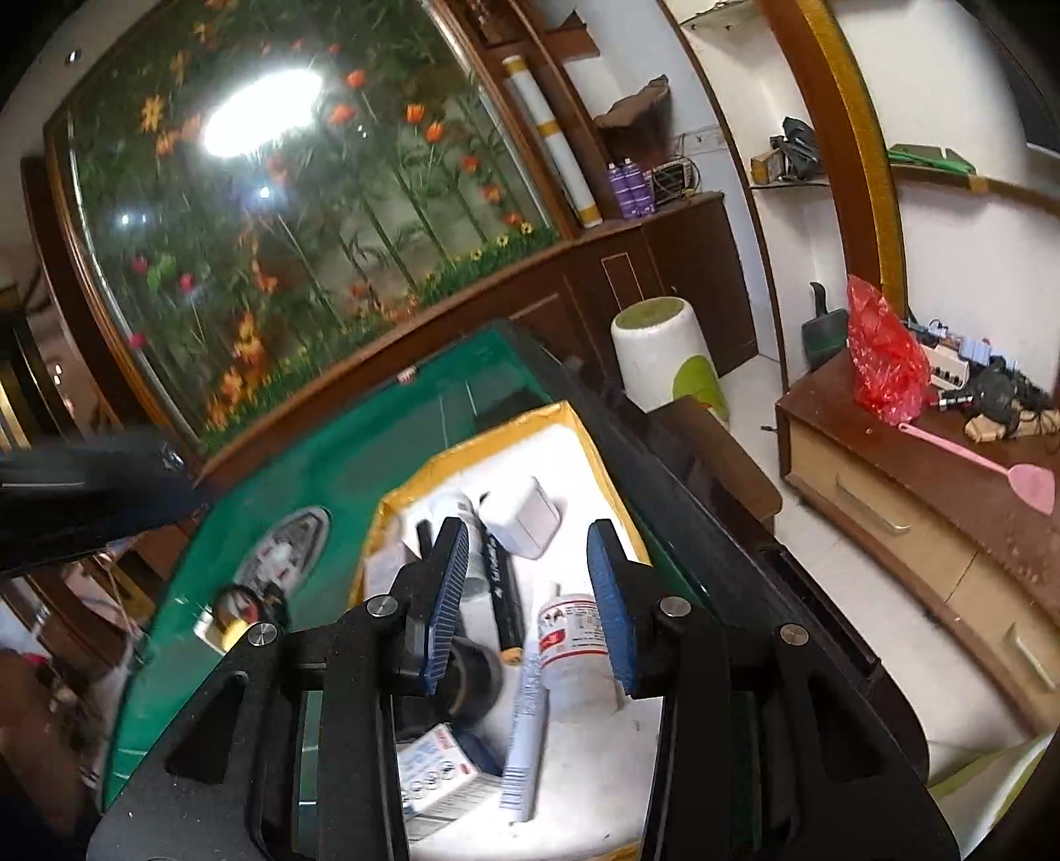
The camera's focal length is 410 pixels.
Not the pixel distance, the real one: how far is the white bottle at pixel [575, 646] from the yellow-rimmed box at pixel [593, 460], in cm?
12.1 centimetres
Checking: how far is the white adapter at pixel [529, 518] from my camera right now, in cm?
24.7 centimetres
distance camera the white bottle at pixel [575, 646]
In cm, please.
16.9 centimetres
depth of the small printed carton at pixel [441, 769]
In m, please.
0.138 metres
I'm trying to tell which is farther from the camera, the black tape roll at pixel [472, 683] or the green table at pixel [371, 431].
the green table
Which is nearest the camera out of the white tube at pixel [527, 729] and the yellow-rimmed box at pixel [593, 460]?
the white tube
